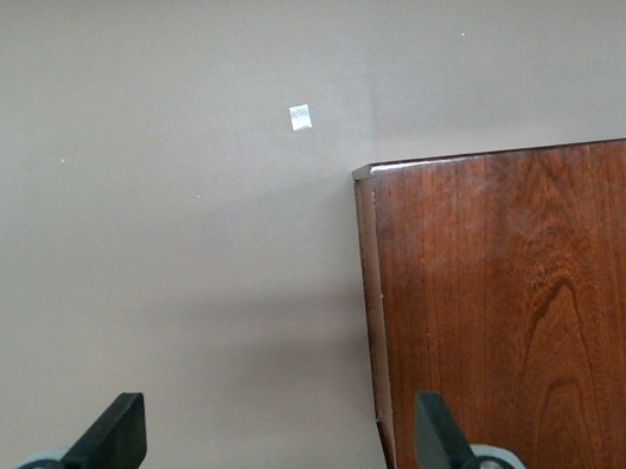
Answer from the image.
How far is the spot at pixel (417, 89) from me, looking through this camera? It's roughly 580 millimetres from the lens.
is the camera less than 940 millimetres away from the spot at pixel (327, 95)
(yes/no) yes
How far back from the lens is the spot at pixel (24, 422)? Roughly 629 millimetres.
